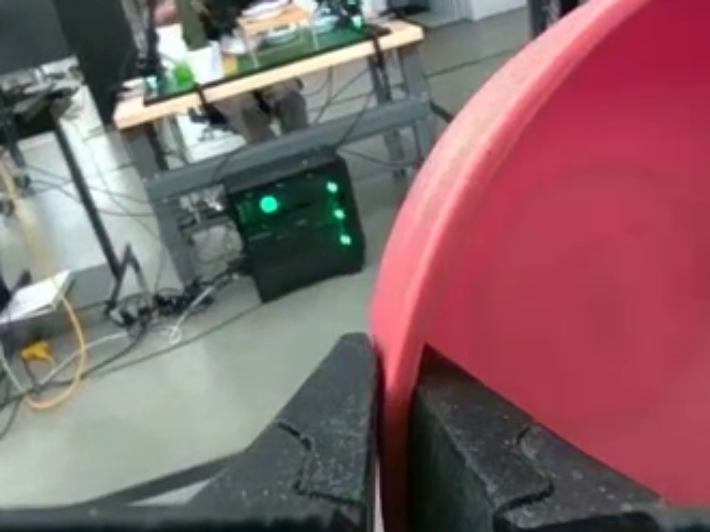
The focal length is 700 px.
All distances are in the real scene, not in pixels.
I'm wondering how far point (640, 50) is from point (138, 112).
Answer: 269.1 cm
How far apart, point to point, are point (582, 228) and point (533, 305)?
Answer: 1.9 cm
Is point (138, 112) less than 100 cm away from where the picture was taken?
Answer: no
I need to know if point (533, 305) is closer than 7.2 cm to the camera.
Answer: no
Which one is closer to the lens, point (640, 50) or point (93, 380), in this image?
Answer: point (640, 50)
